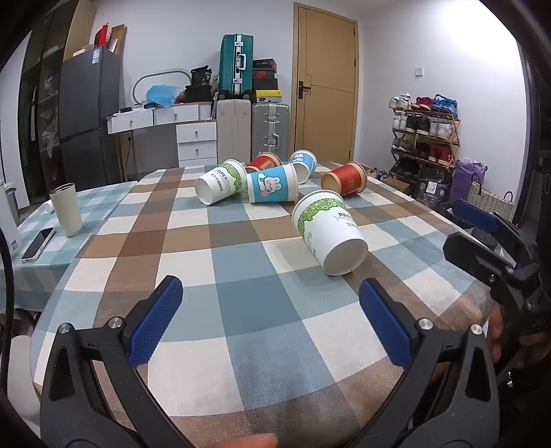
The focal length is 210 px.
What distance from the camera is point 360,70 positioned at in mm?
2335

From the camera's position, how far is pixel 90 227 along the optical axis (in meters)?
0.459

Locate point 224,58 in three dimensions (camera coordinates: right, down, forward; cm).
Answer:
(-40.2, -139.6, 146.0)

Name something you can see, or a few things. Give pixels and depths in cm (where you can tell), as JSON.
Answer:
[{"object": "green leaf band", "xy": [316, 209]}, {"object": "phone", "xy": [38, 245]}, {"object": "pale tumbler", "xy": [67, 209]}, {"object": "red cup", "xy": [263, 162], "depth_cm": 50.3}]

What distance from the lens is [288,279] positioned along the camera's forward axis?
9.53 inches

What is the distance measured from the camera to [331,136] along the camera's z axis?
2.601m

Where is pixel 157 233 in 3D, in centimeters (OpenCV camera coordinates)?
(-18.5, 2.7, 31.5)

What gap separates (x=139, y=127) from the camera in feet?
4.859

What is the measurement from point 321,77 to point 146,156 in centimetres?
232.9

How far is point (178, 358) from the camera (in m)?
0.138

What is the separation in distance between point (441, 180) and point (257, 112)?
1633 millimetres

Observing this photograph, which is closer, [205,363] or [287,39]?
[205,363]

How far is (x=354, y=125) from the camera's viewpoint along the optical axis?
8.691 ft

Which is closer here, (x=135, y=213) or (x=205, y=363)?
(x=205, y=363)

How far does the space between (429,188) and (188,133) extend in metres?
2.012

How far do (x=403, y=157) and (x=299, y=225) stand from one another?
213.3 centimetres

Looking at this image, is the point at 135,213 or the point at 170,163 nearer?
the point at 135,213

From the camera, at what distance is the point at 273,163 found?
1.694 ft
